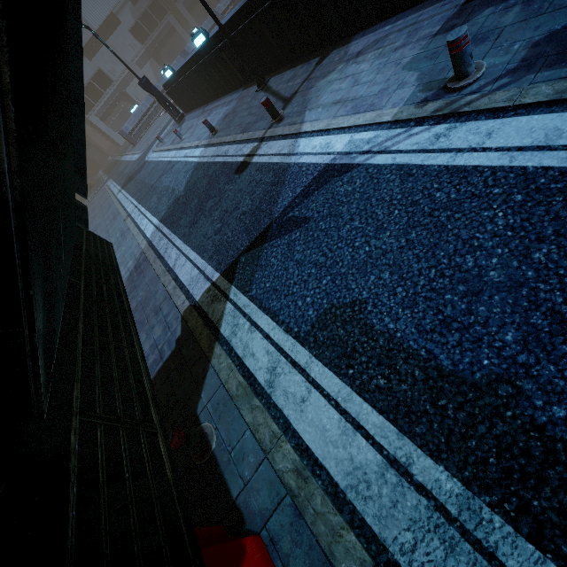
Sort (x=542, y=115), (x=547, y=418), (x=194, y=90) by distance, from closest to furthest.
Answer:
1. (x=547, y=418)
2. (x=542, y=115)
3. (x=194, y=90)

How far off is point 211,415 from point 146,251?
7.25 meters

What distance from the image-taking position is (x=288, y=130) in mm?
6871

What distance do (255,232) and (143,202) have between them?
10968 millimetres

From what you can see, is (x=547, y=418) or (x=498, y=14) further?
(x=498, y=14)

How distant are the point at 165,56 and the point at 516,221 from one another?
69.0 metres

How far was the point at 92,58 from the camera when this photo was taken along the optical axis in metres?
49.4

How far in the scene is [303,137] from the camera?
6.28 meters

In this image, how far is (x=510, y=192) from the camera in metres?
2.75

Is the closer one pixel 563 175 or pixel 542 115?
pixel 563 175

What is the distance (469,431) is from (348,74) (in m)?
7.15

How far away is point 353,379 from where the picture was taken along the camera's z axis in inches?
111

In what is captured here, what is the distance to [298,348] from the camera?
3.45 metres

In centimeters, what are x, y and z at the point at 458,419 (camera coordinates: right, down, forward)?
(133, 103, 215)

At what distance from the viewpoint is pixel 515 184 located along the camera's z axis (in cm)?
276

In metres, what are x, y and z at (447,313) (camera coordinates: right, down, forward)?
(1.49, 0.27, 2.57)

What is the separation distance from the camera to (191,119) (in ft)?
55.9

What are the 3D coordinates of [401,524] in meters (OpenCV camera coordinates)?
(0.86, 1.75, 2.06)

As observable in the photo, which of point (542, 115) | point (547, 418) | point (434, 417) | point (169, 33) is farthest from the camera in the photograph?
point (169, 33)

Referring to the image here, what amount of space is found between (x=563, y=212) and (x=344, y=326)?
2.15 metres

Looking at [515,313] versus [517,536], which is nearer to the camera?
[517,536]

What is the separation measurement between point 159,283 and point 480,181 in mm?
6776

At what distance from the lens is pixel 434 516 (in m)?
1.97
